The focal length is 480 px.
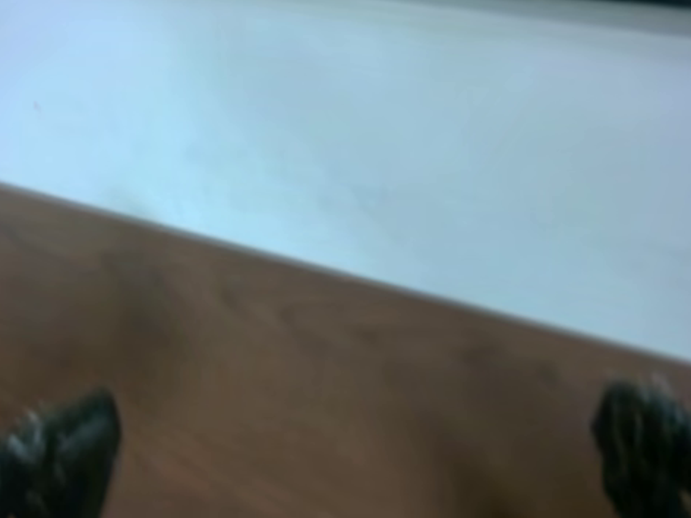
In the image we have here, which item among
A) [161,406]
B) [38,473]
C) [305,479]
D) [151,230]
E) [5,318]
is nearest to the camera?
[38,473]

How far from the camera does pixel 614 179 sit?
0.510m

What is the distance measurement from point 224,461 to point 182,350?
0.159 metres

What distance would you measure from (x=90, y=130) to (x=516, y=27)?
0.610 m

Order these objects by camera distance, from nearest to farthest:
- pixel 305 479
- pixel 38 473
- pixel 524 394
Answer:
1. pixel 38 473
2. pixel 305 479
3. pixel 524 394

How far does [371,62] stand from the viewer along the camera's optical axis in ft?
1.714

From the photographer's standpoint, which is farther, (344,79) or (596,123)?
(344,79)

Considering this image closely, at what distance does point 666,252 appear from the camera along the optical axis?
538 mm

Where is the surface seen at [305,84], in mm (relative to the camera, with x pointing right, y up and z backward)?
(-48, 207, -562)

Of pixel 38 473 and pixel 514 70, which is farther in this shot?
pixel 514 70

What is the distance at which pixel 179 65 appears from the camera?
1.971ft

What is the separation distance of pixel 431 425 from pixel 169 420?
0.279m

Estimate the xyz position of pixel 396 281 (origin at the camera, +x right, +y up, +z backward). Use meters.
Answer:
(0.073, -0.033, -0.690)

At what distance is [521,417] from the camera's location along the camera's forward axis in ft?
1.718

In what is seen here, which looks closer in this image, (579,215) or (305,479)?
(305,479)

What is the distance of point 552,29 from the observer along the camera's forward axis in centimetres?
45.1

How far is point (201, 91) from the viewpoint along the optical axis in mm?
613

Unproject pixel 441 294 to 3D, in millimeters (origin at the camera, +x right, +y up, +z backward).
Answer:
(136, -51, -676)

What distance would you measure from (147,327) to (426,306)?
1.207 feet

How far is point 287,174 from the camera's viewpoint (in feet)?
2.109

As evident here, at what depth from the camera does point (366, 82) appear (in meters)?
0.537

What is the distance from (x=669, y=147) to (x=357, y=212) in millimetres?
357

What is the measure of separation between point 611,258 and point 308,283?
1.279 feet
